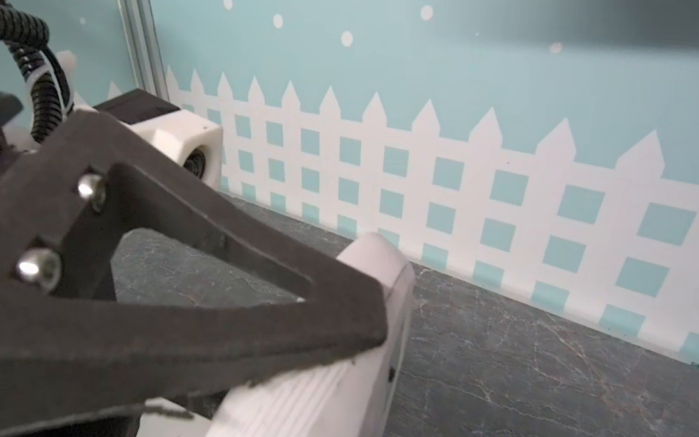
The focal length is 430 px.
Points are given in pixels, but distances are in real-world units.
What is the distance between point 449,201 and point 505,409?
0.731ft

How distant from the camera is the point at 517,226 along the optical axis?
486mm

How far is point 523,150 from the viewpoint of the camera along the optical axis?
0.455m

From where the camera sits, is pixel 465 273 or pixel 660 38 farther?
pixel 465 273

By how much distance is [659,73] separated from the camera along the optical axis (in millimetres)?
389

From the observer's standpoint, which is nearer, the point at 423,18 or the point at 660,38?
the point at 660,38

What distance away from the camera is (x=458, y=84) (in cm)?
46.2

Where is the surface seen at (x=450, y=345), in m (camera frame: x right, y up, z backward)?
(0.088, -0.110, -0.408)

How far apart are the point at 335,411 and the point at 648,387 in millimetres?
399

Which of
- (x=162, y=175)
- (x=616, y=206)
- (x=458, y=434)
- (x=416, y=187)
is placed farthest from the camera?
(x=416, y=187)

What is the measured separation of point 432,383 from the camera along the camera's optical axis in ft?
1.209

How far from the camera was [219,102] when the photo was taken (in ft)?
2.085

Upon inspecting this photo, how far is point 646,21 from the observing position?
1.249 ft

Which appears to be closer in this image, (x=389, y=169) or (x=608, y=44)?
(x=608, y=44)

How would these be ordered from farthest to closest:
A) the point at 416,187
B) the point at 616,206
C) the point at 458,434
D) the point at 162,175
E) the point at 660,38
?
the point at 416,187, the point at 616,206, the point at 660,38, the point at 458,434, the point at 162,175

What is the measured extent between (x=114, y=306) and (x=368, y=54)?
18.55 inches

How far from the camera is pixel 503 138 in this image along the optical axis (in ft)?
1.510

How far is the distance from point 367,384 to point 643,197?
42.4 cm

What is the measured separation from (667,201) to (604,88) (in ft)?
0.340

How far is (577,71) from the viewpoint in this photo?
41.3 cm

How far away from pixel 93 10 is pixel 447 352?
0.612 m

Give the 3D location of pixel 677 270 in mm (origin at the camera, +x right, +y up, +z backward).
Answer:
(279, -45, -431)

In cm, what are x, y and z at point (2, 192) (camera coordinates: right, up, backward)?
(-5.8, 0.4, -6.3)
